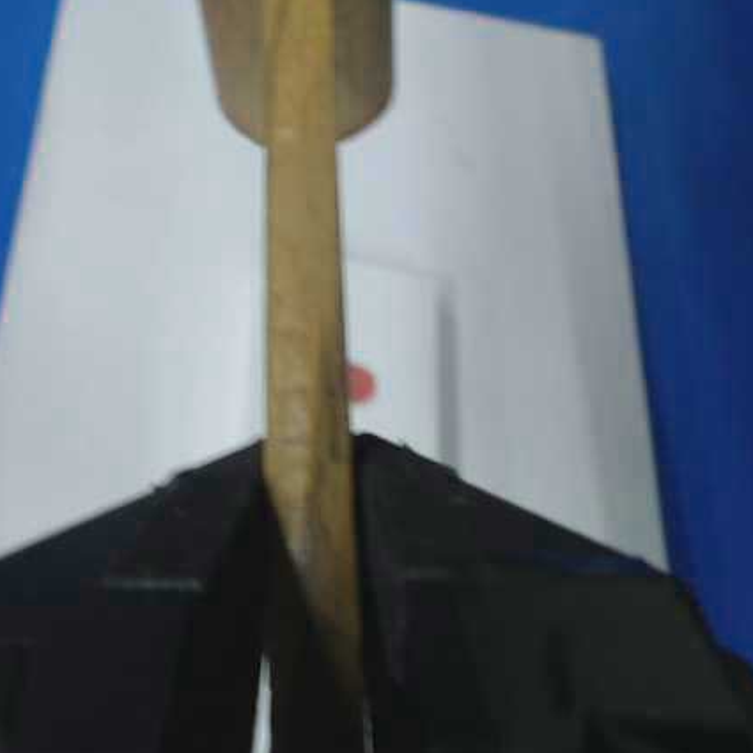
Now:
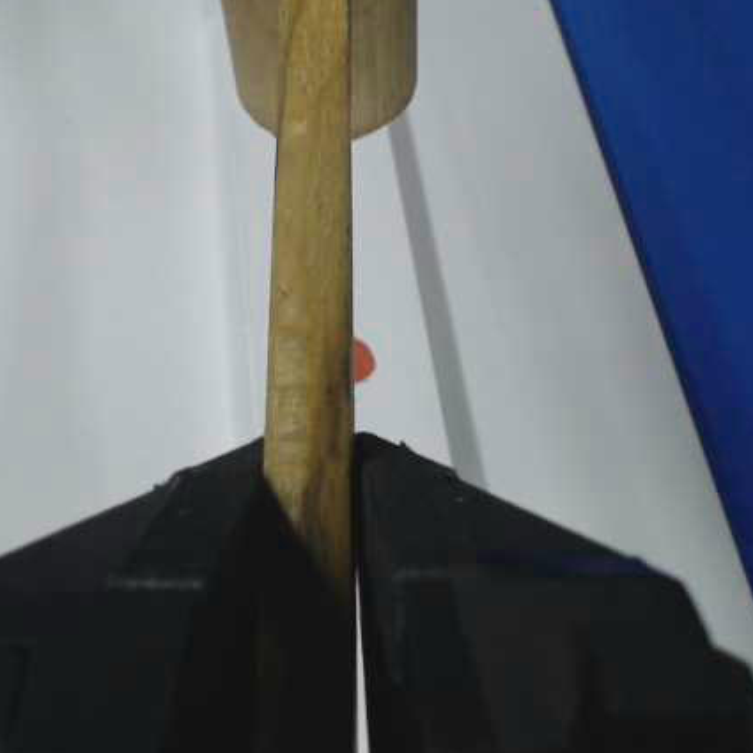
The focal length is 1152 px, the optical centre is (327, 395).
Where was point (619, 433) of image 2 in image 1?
out of view
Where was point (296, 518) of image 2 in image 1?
moved
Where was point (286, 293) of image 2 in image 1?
moved
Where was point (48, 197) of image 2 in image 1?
[46, 461]
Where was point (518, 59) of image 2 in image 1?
[591, 363]
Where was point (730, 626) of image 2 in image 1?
out of view
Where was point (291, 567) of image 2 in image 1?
moved
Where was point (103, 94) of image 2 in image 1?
[129, 332]
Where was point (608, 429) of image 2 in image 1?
out of view
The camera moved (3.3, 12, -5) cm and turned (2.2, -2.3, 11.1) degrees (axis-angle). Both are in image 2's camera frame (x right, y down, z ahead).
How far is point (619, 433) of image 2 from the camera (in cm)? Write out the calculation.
Same point in image 1: out of view, so can't triangulate
Depth ≈ 37.2 cm
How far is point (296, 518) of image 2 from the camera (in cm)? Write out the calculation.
Same point in image 1: it moved, so can't triangulate
Depth ≈ 12.5 cm
